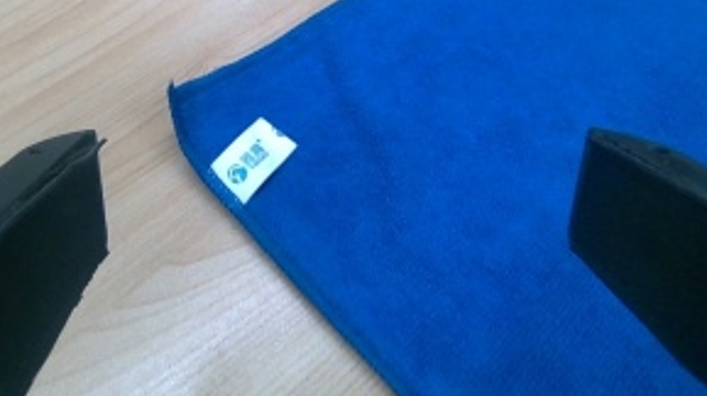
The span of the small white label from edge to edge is 21 mm.
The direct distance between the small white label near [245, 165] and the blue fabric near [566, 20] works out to 180 mm.
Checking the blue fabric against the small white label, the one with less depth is the small white label.
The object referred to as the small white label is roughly 32 mm long.
